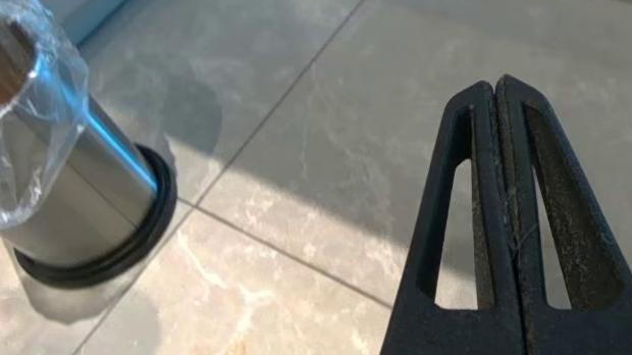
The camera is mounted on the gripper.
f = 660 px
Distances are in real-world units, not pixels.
As the crow flies, point 10,232 to point 431,92 is 0.557 m.
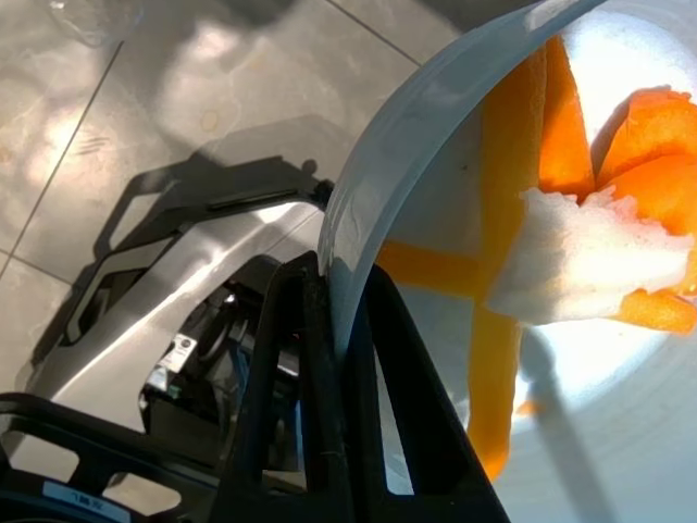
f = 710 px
As the crow flies, point 54,298 to point 194,311 is 0.317 m.
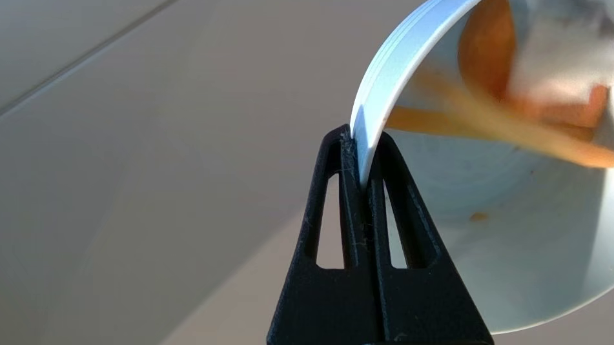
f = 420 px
As the crow flies, point 76,102 to the dish at 559,232 is 0.336 m.
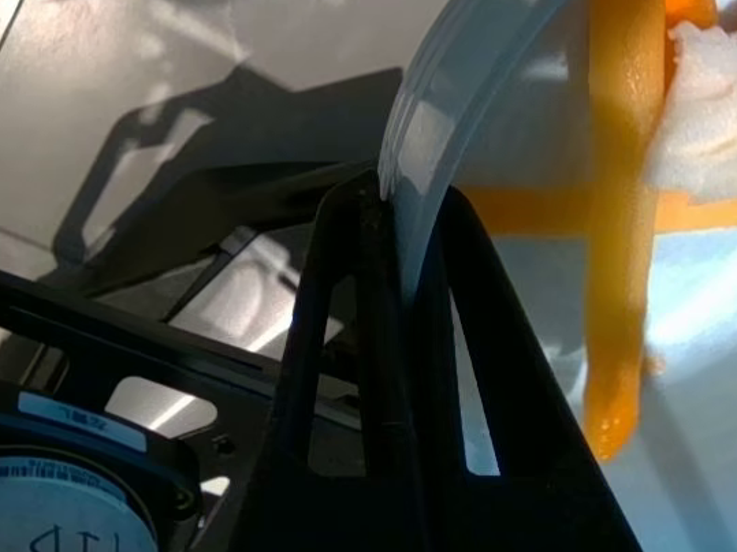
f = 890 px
As the crow flies, point 51,36 to point 192,26 is 0.111 m.
